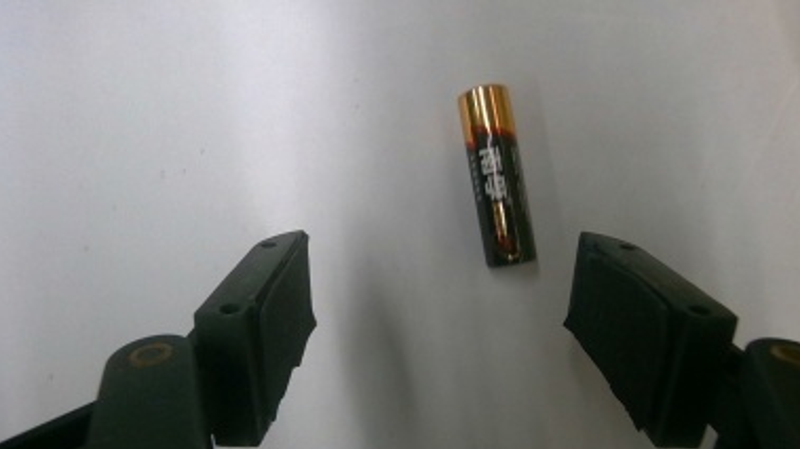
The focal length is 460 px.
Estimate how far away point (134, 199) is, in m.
0.131
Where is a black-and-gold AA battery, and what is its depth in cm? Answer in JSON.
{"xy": [484, 102], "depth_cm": 12.4}
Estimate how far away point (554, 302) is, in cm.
13.6
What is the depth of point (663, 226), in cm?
13.8
